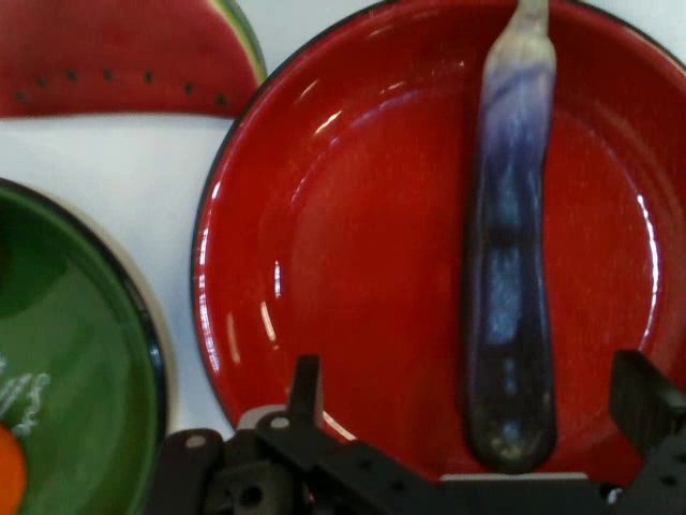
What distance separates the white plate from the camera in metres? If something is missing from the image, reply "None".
None

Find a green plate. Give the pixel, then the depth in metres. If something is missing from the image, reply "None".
[91, 355], 0.329m

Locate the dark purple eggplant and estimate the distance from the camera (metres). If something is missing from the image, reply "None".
[506, 291], 0.282m

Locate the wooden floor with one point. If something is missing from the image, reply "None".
None

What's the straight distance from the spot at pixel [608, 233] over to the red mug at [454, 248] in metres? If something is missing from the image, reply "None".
None

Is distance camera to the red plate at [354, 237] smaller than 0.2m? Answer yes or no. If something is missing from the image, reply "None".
no

